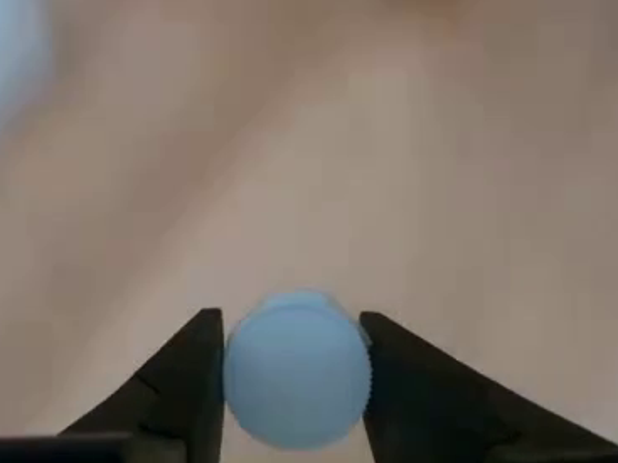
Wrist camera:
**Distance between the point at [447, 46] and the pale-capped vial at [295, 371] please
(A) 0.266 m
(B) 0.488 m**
A

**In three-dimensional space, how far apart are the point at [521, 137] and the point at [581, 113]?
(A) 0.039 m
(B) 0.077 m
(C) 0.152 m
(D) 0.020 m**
A

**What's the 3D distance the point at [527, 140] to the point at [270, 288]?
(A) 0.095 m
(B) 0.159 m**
B

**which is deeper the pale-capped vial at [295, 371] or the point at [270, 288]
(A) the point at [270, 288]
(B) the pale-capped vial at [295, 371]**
A

